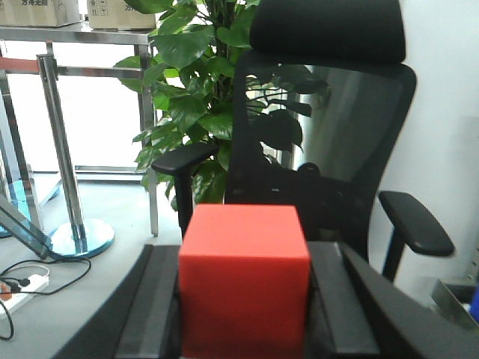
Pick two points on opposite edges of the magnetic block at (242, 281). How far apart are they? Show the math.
True size: about 3.0 cm
Edges: (179, 281), (309, 281)
Size in the image = 309 - 179 = 130 px
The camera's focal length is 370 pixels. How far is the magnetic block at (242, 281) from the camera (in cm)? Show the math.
Distance from the camera = focal length * true size / size in the image = 370 * 3.0 / 130 = 8.5 cm
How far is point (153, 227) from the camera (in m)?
1.770
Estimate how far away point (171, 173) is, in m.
0.870
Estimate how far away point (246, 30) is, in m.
1.235
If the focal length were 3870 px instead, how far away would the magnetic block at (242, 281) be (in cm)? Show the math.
Distance from the camera = focal length * true size / size in the image = 3870 * 3.0 / 130 = 89.3 cm
